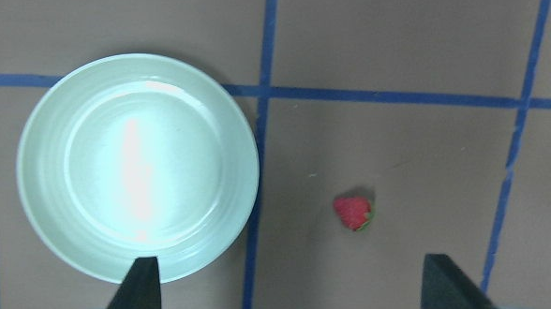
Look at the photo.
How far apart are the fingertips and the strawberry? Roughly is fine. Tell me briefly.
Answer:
Distance from the fingertips to the strawberry: 24 centimetres.
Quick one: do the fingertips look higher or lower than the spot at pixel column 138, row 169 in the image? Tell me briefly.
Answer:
The fingertips are lower in the image.
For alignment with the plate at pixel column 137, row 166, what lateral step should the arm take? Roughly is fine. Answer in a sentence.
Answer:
The lateral shift required before the jaws line up with the plate is 12 centimetres to the left.
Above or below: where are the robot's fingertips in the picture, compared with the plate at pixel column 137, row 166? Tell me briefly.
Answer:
The robot's fingertips appear below the plate at pixel column 137, row 166 in the picture.
